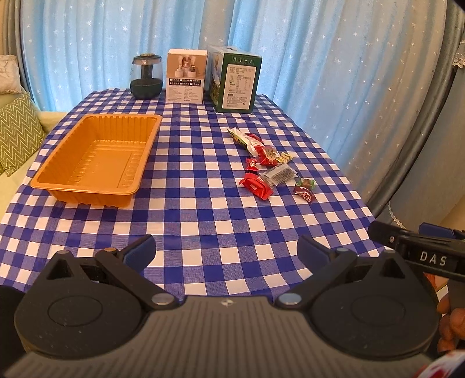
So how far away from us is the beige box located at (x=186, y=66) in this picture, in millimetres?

636 mm.

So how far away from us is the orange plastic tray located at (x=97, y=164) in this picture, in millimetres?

416 mm.

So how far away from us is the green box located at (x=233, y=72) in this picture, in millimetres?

602 mm.

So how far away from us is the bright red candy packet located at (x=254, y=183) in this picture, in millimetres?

410 mm.

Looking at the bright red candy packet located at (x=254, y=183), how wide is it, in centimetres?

3.4 cm.

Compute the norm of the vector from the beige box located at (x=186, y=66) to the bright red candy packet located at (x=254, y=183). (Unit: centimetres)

48.6 cm.

